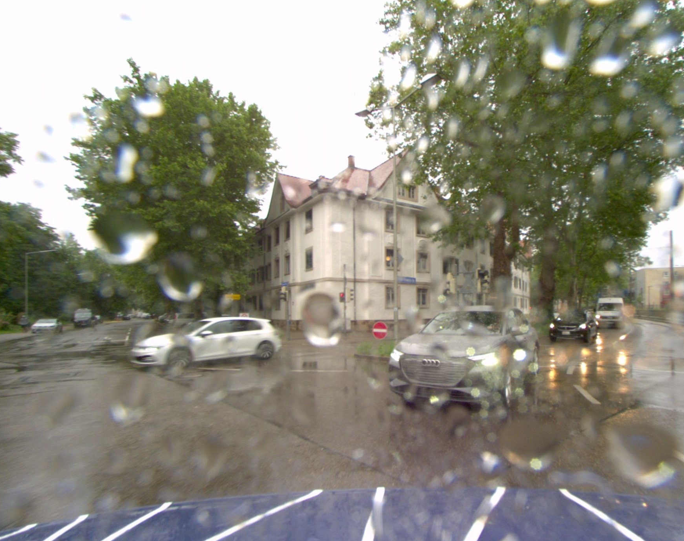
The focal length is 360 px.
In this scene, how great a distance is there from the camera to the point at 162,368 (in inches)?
395

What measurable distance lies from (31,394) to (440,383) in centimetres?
892

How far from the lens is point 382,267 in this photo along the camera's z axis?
1072 inches

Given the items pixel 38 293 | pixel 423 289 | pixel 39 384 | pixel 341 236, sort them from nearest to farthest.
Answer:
pixel 39 384 → pixel 341 236 → pixel 423 289 → pixel 38 293

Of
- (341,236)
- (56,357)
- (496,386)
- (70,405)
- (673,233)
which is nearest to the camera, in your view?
(496,386)

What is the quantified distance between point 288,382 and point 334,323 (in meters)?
17.0

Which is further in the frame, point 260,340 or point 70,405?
point 260,340

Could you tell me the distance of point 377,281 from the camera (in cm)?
2681

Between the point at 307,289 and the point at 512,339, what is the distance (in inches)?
919

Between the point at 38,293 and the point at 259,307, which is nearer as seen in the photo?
the point at 259,307

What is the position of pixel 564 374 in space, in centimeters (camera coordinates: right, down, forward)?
(561, 257, 812)

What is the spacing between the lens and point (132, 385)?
8745 mm

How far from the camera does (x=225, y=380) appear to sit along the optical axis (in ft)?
36.1

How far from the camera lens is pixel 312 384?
8001 mm

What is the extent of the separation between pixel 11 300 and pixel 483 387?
219 feet

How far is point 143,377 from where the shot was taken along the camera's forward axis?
994cm

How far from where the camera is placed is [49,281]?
2246 inches

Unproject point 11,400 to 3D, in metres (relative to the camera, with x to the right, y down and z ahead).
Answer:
(-6.66, 2.69, 7.85)

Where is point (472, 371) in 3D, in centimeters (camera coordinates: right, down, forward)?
(192, 145, 487)

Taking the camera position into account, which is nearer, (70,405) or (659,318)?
(70,405)

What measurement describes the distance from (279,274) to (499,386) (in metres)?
30.6

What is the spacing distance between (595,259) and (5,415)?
43495 millimetres

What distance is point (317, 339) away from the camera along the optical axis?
22009 mm
